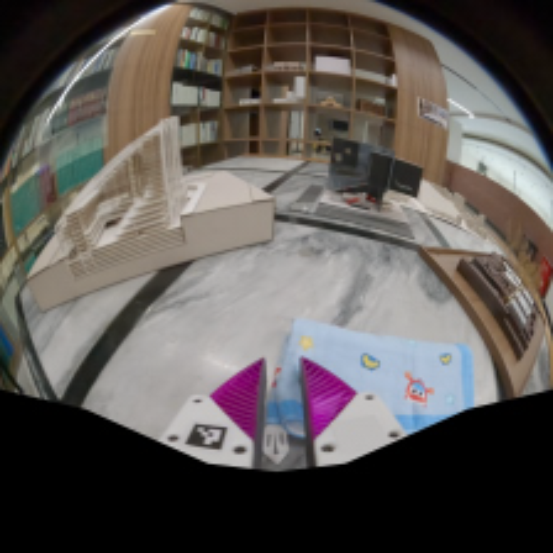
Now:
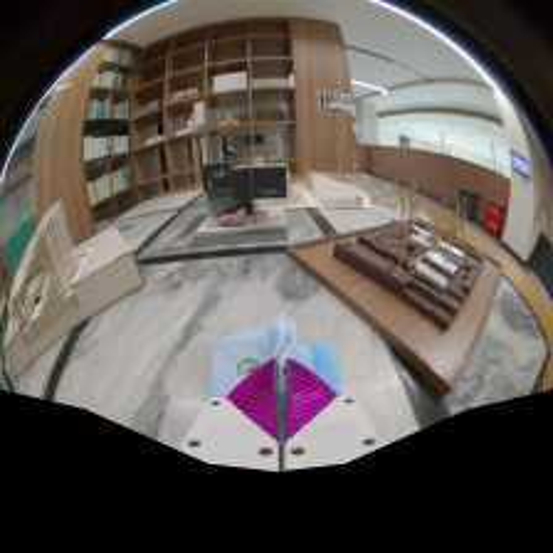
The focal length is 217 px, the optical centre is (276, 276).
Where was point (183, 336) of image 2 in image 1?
[342, 312]
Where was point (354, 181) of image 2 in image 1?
[451, 198]
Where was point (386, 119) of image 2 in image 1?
[469, 142]
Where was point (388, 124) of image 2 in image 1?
[471, 147]
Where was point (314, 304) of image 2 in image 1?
[450, 310]
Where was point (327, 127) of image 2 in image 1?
[424, 135]
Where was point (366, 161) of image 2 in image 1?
[447, 177]
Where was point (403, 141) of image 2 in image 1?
[481, 168]
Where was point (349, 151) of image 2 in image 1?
[440, 164]
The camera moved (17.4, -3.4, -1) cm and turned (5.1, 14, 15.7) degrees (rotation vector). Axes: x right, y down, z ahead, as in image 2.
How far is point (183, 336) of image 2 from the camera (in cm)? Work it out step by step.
Same point in image 1: (342, 312)
Lens distortion: too large to triangulate
Depth by eye ≈ 29.8 cm
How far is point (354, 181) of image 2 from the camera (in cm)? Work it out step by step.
Same point in image 1: (451, 198)
Lens distortion: too large to triangulate
Depth by eye ≈ 116.2 cm
